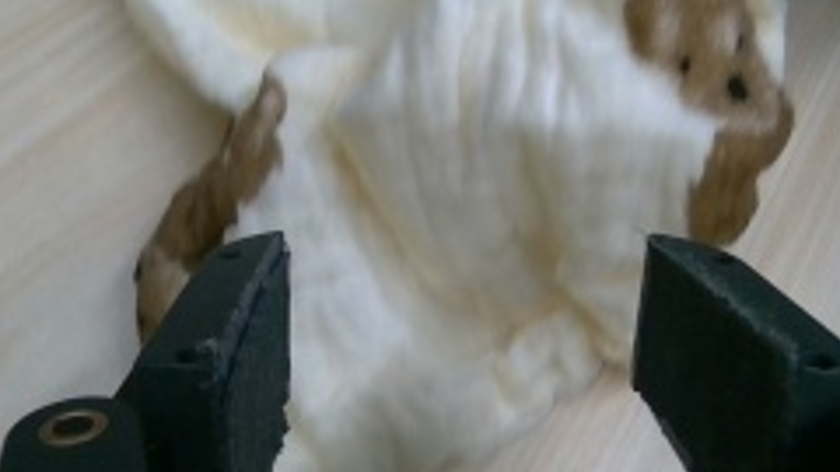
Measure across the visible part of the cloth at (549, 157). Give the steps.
Actual span ~ 11.3 cm
Edges: (156, 228), (790, 115)
Span in the image = sqrt((790 - 156)**2 + (228 - 115)**2) = 644 px
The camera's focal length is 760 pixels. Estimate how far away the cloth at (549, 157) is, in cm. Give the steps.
Depth = focal length * actual span / span in the image = 760 * 11.3 / 644 = 13.3 cm
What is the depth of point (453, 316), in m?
0.152
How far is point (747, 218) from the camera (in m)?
0.126
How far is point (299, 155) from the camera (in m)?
0.144
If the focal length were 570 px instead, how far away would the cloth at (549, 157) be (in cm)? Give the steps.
Depth = focal length * actual span / span in the image = 570 * 11.3 / 644 = 10.0 cm
